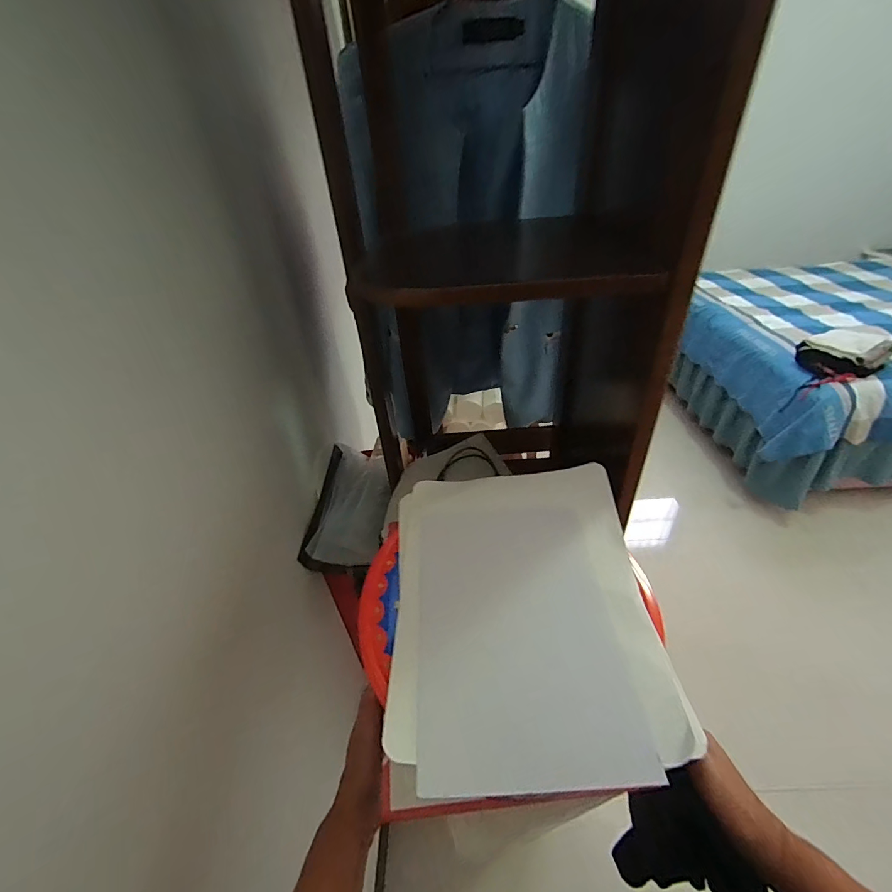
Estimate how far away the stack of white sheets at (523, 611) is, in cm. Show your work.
Opposite edges: (542, 473), (542, 795)
Real span ≈ 26.9 cm
Apparent span = 795 - 473 = 322 px
Focal length ≈ 400 px
Depth = focal length * real span / apparent span = 400 * 26.9 / 322 = 33.4 cm
